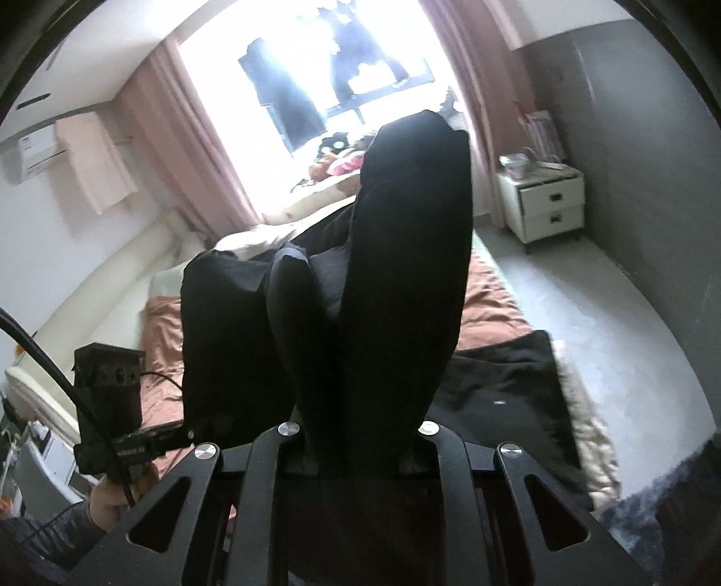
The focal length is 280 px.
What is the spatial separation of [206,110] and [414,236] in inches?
73.85

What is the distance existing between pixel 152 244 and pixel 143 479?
6.612 ft

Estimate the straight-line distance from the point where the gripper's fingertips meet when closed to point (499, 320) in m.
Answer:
0.633

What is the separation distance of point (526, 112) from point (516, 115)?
8.4 centimetres

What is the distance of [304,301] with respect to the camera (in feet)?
0.277

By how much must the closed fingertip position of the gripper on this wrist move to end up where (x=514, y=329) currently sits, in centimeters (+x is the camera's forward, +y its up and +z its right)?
(47.6, -3.2, 37.8)

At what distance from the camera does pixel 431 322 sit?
0.077 metres

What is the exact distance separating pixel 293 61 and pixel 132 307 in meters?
1.918

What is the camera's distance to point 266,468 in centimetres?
6.5

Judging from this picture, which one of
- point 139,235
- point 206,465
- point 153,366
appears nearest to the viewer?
point 206,465

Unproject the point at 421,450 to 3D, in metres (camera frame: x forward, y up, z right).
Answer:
(0.082, -0.048, 0.021)

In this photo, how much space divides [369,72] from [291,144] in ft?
2.507

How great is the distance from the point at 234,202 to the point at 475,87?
5.234 ft

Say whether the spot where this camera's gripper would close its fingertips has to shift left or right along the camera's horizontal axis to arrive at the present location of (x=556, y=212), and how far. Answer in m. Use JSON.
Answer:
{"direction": "right", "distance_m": 1.024}

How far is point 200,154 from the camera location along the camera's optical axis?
55.47 inches

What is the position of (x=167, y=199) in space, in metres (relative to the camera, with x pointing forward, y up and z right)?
(1.603, 0.703, -1.297)

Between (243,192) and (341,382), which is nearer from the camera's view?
(341,382)

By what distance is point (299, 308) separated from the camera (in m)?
0.084

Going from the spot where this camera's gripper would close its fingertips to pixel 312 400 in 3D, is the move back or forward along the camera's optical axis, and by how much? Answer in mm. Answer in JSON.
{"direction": "back", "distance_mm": 49}

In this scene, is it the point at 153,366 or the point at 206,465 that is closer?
the point at 206,465

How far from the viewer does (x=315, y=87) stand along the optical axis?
1.597 meters

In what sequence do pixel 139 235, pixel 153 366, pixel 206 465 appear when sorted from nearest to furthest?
pixel 206 465 < pixel 153 366 < pixel 139 235

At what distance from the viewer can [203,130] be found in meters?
1.336

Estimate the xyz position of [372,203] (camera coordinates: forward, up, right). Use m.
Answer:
(0.081, 0.028, 0.005)

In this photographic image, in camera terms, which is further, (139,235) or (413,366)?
(139,235)

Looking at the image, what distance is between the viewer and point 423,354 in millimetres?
77

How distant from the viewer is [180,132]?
1.292 m
